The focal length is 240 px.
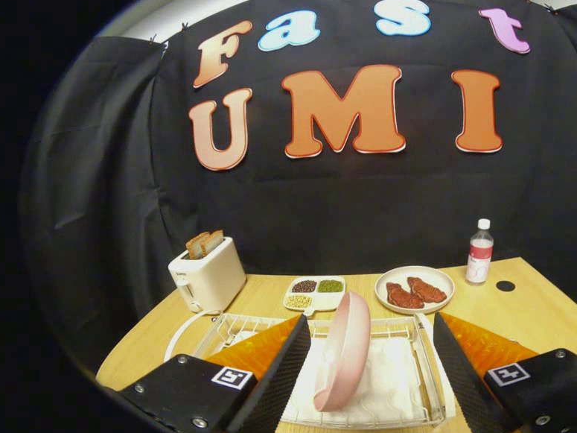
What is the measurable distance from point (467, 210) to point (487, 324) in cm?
39.2

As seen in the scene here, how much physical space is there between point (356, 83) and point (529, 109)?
0.55 meters

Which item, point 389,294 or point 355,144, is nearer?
point 389,294

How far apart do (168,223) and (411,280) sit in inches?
35.75

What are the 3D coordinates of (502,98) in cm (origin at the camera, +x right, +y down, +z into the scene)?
(57.4, -41.7, 41.6)

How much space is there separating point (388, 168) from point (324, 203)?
21.7 cm

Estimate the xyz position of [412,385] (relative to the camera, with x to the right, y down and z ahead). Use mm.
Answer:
(157, 301, 250)

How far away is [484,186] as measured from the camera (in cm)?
52.1

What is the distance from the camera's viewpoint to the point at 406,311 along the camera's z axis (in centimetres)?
43.2

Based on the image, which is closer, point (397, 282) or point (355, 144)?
point (397, 282)

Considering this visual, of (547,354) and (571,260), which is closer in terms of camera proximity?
(547,354)

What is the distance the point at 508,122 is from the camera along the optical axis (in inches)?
17.12

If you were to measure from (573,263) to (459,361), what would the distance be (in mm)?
951

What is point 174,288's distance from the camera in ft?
3.02

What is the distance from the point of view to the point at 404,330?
374 millimetres

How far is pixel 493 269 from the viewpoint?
49.5cm

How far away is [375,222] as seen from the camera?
66.7 centimetres

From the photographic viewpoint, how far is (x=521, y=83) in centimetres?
36.7

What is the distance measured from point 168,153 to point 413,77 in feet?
2.99

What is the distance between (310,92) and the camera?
2.043ft

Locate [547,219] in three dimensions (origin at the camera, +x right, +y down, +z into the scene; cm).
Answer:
(79.3, 0.9, 43.8)
